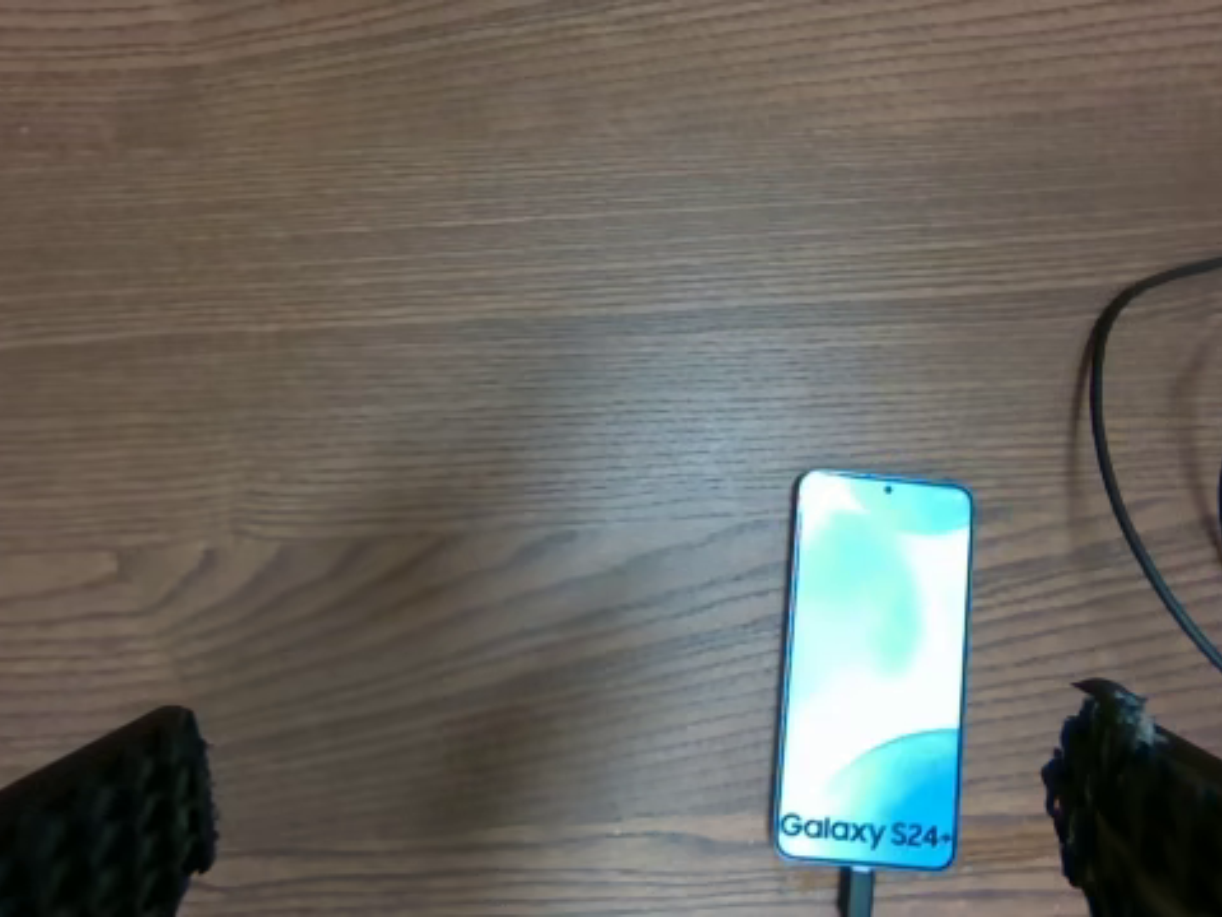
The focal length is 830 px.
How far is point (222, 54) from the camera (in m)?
0.363
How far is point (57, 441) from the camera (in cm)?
34.3
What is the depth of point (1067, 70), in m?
0.382
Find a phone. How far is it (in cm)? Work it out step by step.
Location: (874, 666)
Edge pixels: (785, 666), (963, 676)
Apparent size = √((963 − 785)² + (676 − 666)²) = 178 px
Actual size ≈ 7.5 cm
Distance from the camera = focal length × actual size / apparent size = 830 × 7.5 / 178 = 35.0 cm
